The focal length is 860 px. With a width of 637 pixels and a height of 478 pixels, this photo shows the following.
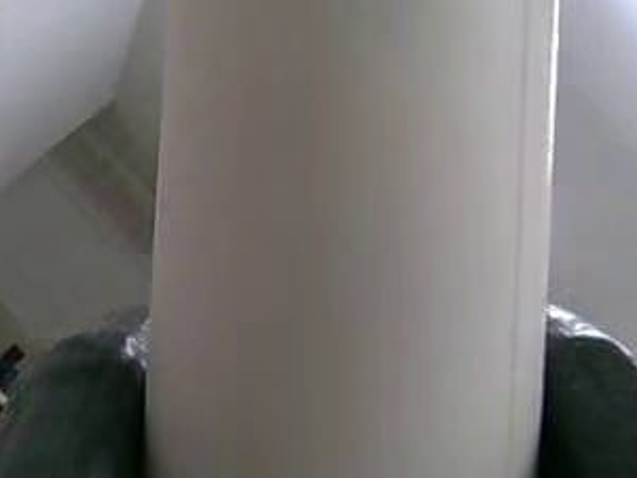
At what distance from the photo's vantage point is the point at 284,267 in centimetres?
6.3

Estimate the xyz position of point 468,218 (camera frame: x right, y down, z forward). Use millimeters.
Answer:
(11, -1, 65)

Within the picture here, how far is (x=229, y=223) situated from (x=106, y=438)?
0.75 inches

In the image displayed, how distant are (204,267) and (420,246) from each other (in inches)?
0.65

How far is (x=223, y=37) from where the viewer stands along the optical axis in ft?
0.215

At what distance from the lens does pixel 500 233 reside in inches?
2.61

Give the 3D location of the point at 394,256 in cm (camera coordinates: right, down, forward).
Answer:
(0.5, 0.1, 6.2)

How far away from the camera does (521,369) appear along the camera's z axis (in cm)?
6.8

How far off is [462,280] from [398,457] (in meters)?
0.014

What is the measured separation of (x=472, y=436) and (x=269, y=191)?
0.024 m

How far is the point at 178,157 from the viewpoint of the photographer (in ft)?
0.227

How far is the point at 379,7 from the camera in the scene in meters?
0.064

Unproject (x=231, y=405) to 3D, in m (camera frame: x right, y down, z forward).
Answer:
(-0.007, 0.013, 0.064)

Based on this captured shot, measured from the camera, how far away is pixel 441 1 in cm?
6.5

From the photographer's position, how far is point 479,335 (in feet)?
0.213

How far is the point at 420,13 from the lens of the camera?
0.064 meters
